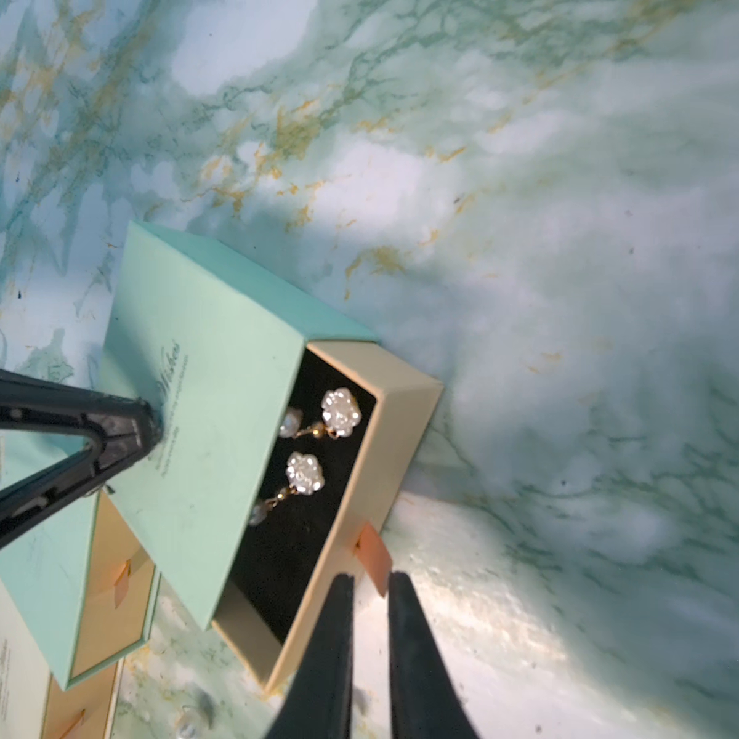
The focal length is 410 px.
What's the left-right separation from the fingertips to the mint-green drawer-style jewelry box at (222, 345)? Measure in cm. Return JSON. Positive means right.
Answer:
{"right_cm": -3.9}
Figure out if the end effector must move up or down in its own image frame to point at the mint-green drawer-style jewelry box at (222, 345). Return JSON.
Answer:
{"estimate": "up"}
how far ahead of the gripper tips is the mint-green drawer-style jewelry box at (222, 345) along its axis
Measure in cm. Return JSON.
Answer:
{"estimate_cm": 4.3}
